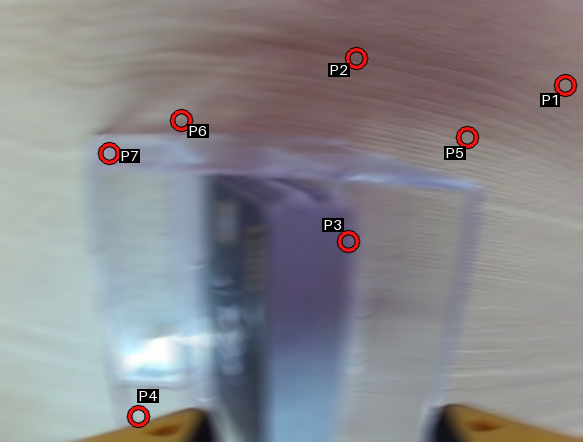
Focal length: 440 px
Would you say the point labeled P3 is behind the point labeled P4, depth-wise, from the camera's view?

No

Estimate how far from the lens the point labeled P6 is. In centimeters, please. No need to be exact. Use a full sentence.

Seen from the camera, the point labeled P6 lies at a depth of 15 centimetres.

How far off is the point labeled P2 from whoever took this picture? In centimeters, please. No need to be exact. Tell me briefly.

The depth of the point labeled P2 is 15 centimetres.

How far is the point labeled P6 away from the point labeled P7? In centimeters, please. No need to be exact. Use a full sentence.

A straight line from the point labeled P6 to the point labeled P7 would be 3 centimetres long.

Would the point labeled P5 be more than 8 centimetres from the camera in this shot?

Yes

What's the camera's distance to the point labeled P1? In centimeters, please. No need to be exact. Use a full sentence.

By my estimate, the point labeled P1 is 16 centimetres from the camera.

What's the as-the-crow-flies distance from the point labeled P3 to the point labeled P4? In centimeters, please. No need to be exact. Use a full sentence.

The vector from the point labeled P3 to the point labeled P4 has a length of 15 centimetres.

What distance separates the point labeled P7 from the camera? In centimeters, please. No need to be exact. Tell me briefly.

The depth of the point labeled P7 is 15 centimetres.

